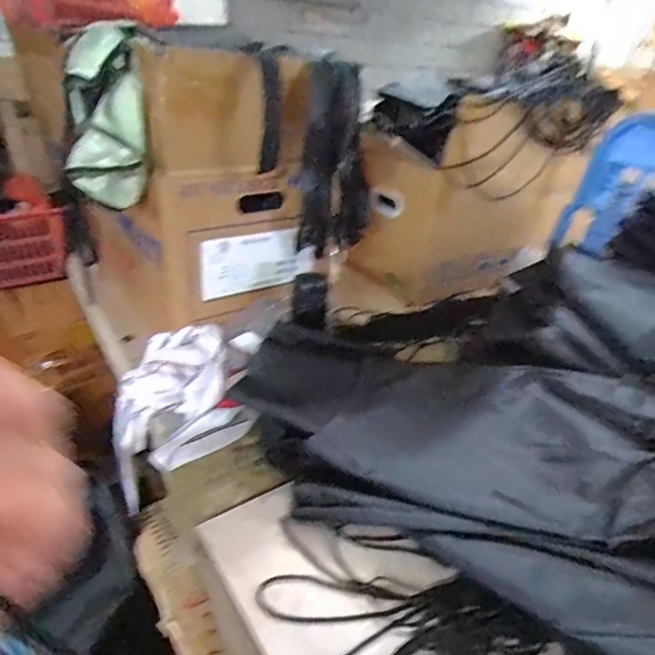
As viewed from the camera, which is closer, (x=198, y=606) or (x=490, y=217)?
(x=198, y=606)

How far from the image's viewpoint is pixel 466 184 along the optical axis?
93.1 cm

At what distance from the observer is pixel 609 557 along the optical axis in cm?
47.4

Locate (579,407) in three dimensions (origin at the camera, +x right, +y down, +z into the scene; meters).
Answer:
(0.318, 0.101, 0.613)

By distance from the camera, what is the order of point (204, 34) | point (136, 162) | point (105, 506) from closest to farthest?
point (136, 162) → point (105, 506) → point (204, 34)

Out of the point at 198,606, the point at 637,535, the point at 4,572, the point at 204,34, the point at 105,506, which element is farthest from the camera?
the point at 204,34

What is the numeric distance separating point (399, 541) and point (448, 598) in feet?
0.23

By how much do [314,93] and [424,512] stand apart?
0.57 metres

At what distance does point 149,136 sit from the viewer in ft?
2.15

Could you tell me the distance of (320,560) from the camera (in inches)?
20.11

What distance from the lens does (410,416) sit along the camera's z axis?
68.0cm

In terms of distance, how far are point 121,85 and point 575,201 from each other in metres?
0.76

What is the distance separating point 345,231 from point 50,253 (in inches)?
26.75

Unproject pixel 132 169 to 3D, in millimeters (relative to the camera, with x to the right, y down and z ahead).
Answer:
(-257, -208, 638)

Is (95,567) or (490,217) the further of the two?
(490,217)

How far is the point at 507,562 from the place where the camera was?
1.608 ft

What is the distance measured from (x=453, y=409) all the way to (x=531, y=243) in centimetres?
58.9

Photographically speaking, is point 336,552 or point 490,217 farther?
point 490,217

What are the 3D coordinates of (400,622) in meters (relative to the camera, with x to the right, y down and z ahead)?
(0.069, 0.279, 0.459)

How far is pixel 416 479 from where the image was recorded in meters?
0.56

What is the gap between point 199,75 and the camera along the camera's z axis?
61.8 cm

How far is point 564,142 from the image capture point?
0.97 m
